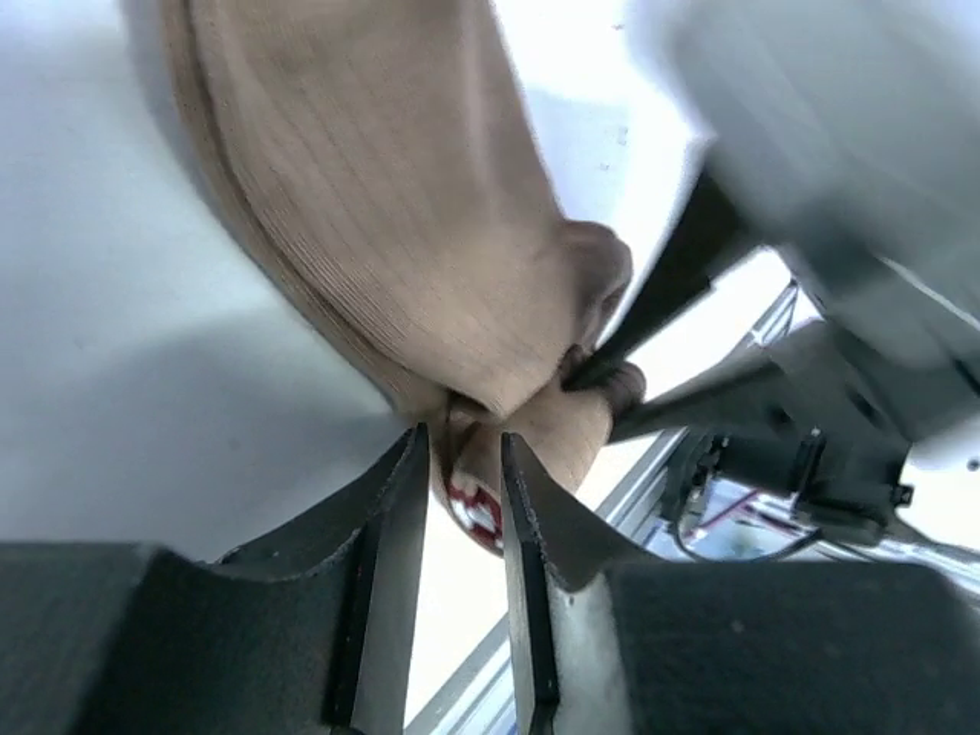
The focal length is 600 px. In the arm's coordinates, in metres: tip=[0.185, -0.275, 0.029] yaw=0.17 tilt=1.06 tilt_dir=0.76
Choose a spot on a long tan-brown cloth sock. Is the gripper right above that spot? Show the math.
Long tan-brown cloth sock: pixel (359, 129)
Spot straight below the gripper: (463, 442)
Error right in the picture ≈ -0.015 m
Error up in the picture ≈ 0.073 m
Picture right, in the arm's axes = (cos(yaw), sin(yaw)) = (cos(0.17), sin(0.17)) = (0.986, 0.169)
Picture up, in the arm's axes = (-sin(yaw), cos(yaw)) = (-0.169, 0.986)
Move = error right · picture right + error up · picture up = -0.015 · (0.986, 0.169) + 0.073 · (-0.169, 0.986) = (-0.027, 0.069) m
Target = tip + move = (0.185, -0.275) + (-0.027, 0.069) = (0.158, -0.206) m
Length of the move = √((-0.027)² + 0.069²) = 0.074 m
Lined up (within 0.02 m)? 0.074 ≥ 0.02, so no
